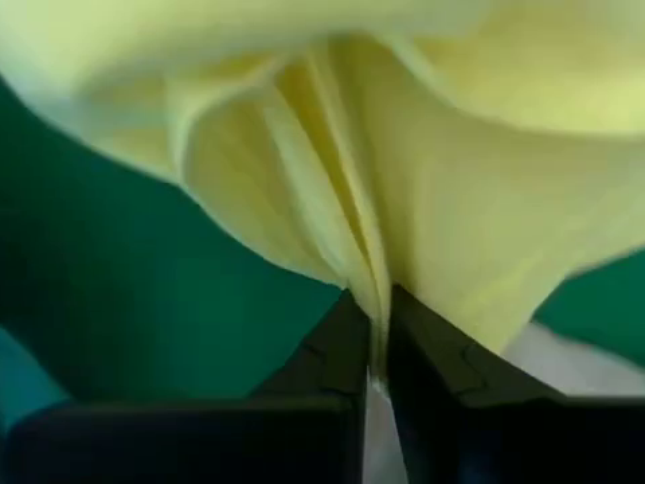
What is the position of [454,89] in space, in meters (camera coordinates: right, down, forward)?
(0.032, -0.037, 0.104)

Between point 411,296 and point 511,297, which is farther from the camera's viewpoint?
point 511,297

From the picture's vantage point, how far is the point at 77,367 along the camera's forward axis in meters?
0.133

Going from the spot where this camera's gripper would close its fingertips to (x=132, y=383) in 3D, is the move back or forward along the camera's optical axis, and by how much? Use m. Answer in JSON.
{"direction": "forward", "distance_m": 0.026}

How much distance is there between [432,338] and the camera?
7.6 centimetres

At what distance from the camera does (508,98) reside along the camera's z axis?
106 mm

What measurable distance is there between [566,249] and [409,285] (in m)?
0.049

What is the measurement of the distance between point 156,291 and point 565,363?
0.130 m

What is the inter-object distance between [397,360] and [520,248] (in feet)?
0.170

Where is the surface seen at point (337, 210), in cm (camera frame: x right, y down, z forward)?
(0.4, -0.7, 10.1)

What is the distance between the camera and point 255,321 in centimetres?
13.1

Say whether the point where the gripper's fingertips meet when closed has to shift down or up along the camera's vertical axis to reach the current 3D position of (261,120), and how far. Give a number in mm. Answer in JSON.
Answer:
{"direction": "up", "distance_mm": 46}

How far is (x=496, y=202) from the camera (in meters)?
0.113

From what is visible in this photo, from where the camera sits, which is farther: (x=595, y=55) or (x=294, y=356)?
(x=595, y=55)

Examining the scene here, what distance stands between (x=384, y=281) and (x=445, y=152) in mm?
36

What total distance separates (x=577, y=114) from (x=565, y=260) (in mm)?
39

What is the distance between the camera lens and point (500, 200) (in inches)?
4.44

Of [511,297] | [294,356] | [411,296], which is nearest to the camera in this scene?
[294,356]

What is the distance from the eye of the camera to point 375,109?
101 mm

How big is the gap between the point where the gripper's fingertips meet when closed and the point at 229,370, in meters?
0.053

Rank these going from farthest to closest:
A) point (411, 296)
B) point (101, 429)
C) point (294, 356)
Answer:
point (411, 296)
point (294, 356)
point (101, 429)

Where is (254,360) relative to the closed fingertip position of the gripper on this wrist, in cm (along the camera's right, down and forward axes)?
(-3.2, 1.8, 2.5)

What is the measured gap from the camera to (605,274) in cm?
13.1

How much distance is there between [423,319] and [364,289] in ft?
0.055

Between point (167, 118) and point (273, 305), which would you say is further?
point (273, 305)

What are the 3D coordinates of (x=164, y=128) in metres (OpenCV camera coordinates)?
(-0.038, -0.027, 0.104)

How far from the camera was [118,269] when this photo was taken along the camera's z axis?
12.4 cm
